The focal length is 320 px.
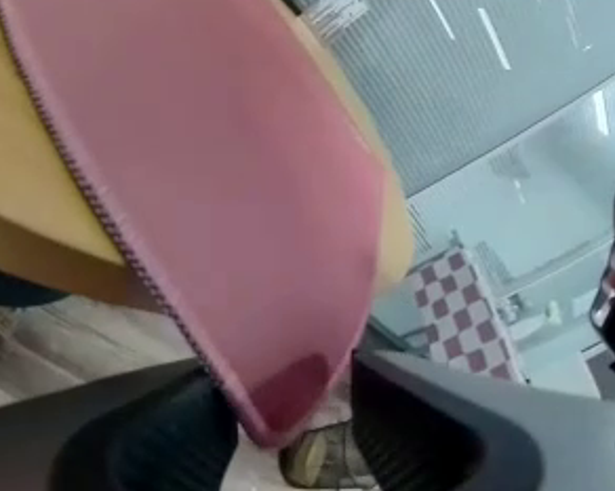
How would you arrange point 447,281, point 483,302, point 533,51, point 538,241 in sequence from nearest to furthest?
1. point 533,51
2. point 483,302
3. point 447,281
4. point 538,241

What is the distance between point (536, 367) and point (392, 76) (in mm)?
2828

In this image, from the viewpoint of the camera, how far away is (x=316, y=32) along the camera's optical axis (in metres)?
0.613

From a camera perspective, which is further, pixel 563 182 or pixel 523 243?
pixel 523 243

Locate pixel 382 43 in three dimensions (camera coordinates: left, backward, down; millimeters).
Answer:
(-243, -870, -631)

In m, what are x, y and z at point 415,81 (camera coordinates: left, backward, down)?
(-0.371, -0.955, -0.545)

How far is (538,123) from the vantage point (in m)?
1.034

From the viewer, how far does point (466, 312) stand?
116.7cm

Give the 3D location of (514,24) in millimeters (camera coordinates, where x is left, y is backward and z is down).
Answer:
(-693, -790, -701)

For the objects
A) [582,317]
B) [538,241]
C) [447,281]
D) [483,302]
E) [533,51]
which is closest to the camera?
[533,51]

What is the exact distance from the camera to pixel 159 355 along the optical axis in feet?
2.415

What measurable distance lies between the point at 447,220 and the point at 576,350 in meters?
2.094

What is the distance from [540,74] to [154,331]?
148.2 cm

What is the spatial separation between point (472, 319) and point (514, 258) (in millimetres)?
712

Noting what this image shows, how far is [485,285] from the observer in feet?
3.964

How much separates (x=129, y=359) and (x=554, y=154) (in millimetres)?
1658

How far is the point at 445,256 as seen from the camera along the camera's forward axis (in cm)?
138.4

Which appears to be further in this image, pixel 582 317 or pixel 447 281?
pixel 582 317

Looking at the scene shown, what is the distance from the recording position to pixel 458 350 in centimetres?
109.9

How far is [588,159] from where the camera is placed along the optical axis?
113.5 centimetres

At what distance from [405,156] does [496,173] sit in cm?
41.4

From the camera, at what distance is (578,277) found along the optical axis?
1.673m

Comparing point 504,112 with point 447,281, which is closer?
point 504,112
